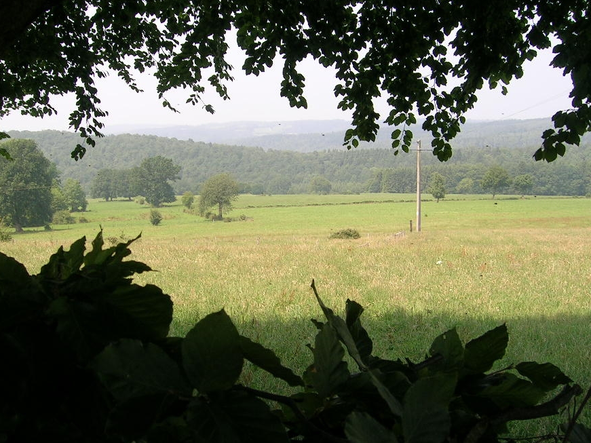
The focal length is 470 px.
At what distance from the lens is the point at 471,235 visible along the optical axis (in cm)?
2843

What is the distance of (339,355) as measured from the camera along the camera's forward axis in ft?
1.62

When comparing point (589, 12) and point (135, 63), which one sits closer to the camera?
point (589, 12)

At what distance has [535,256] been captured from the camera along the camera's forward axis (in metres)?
18.0

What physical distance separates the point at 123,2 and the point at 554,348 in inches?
300

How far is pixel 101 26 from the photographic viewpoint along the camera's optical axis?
5.00 metres

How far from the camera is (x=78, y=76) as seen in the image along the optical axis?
4796mm

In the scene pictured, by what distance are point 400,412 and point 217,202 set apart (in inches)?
3077

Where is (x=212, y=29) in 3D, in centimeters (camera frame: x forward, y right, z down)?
(430, -75, -173)

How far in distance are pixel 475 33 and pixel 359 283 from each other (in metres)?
10.7

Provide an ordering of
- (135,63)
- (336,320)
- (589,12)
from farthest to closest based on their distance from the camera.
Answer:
(135,63), (589,12), (336,320)

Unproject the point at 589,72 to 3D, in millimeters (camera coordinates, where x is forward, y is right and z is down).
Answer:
(2848, 1737, -875)

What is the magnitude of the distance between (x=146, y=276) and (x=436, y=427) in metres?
16.4

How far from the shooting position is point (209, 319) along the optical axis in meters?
0.41

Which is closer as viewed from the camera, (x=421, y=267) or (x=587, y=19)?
(x=587, y=19)

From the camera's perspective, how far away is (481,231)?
3221 centimetres

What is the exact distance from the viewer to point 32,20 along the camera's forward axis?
1.33 metres

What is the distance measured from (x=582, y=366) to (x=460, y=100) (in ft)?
15.5

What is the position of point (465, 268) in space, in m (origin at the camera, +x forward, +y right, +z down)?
(15.99, 5.73, 1.58)

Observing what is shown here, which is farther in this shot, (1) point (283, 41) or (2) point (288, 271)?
(2) point (288, 271)

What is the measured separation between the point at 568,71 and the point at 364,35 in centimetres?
155

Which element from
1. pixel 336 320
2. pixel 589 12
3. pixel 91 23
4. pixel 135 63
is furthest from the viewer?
pixel 135 63

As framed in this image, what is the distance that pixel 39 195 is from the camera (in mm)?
62310
